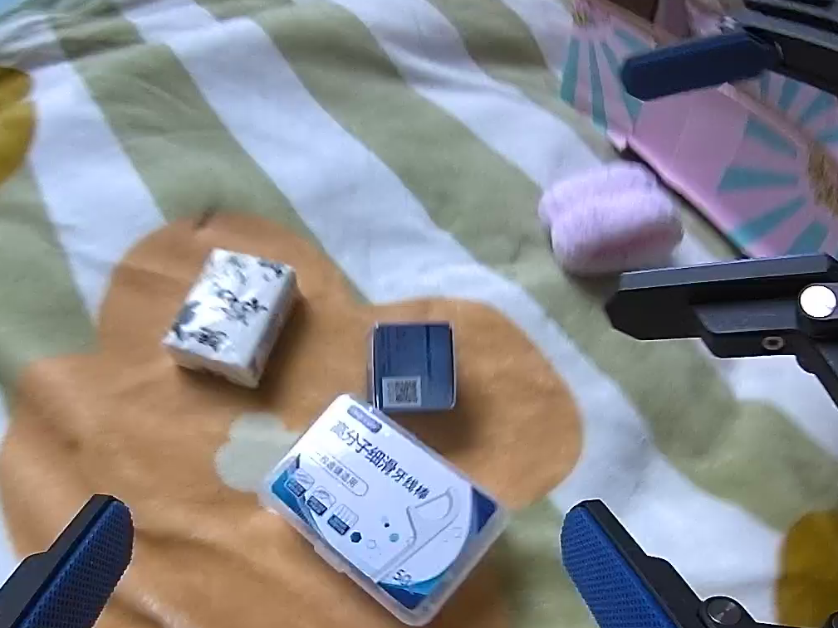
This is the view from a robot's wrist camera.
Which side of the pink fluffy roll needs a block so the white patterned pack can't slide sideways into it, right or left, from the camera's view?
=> Left.
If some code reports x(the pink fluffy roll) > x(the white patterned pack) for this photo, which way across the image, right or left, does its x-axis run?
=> Right.
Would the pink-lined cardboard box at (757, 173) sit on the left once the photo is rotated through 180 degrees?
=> Yes.
